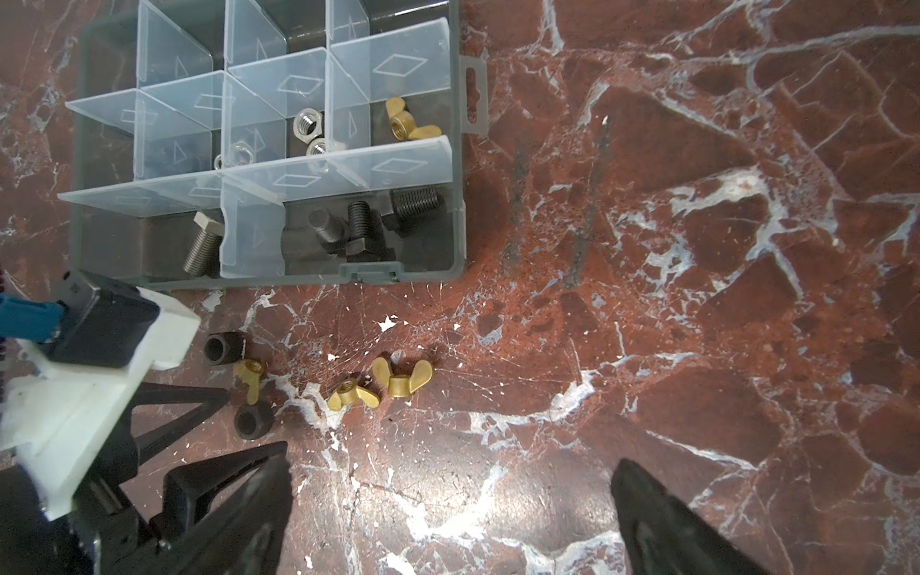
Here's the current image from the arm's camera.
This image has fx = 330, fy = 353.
Input: If the robot grabbed the silver screw at (202, 243) when it meant to grab the lone wing nut at (406, 123), did it err to the right or left?
Output: Left
Input: Which word wrongly describes where the silver screw at (202, 243) is relative to the lone wing nut at (406, 123), left or right?
Output: Right
